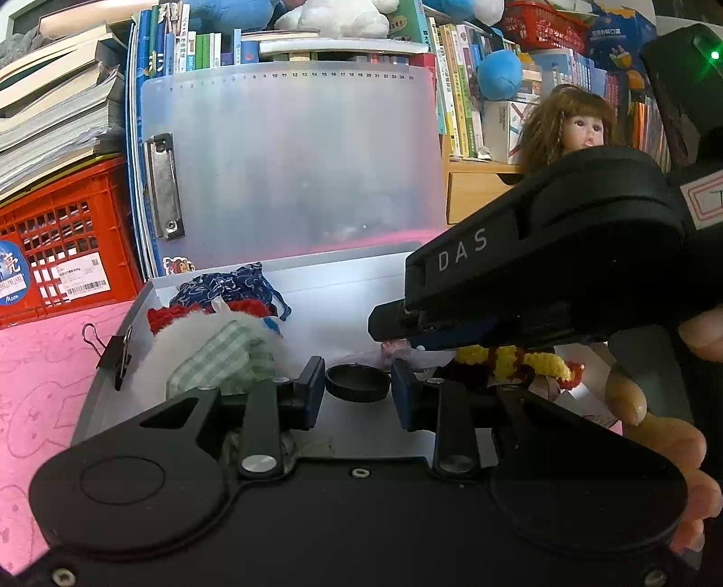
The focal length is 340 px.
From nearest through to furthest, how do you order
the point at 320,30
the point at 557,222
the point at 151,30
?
the point at 557,222 → the point at 151,30 → the point at 320,30

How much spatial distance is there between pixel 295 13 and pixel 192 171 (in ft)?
0.910

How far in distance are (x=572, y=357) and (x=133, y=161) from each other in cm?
40.4

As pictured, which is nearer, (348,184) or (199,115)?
(199,115)

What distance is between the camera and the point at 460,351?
0.188 metres

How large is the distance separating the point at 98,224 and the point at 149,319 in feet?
0.572

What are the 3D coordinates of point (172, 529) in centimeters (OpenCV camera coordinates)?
(-3.0, 4.0, 3.7)

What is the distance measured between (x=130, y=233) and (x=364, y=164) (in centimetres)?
26.2

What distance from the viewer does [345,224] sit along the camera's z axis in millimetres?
363

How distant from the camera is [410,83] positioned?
0.331m

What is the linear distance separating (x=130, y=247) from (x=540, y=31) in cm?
71.1

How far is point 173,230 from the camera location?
0.901ft

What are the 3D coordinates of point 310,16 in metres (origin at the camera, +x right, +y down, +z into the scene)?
(-0.061, -0.330, 0.315)

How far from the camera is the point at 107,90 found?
200 mm

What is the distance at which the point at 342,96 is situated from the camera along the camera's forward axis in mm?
314

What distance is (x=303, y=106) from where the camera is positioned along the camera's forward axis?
11.95 inches

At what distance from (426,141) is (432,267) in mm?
305

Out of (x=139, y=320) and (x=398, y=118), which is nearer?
(x=139, y=320)

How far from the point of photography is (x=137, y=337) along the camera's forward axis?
20.2 centimetres

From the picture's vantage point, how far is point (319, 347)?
0.225m

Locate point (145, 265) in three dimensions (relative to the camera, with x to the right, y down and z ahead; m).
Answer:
(-0.229, -0.020, 0.307)

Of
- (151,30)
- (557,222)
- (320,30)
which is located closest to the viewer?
(557,222)

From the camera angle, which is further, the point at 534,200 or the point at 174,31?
the point at 174,31
